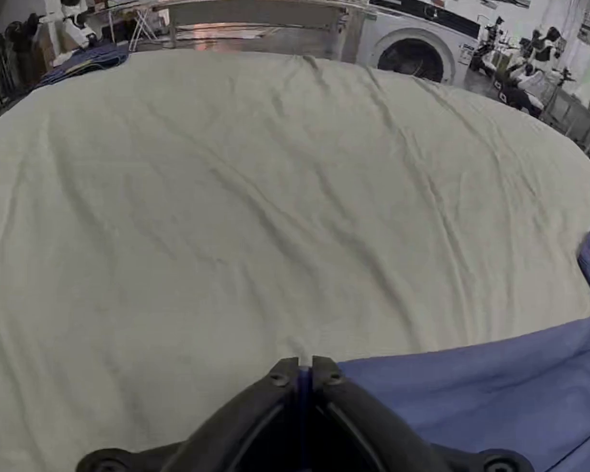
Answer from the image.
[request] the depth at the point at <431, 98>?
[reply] approximately 53.7 cm
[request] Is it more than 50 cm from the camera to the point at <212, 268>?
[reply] no
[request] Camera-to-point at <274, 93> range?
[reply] approximately 42.9 cm
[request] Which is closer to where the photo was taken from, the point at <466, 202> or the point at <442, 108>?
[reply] the point at <466, 202>
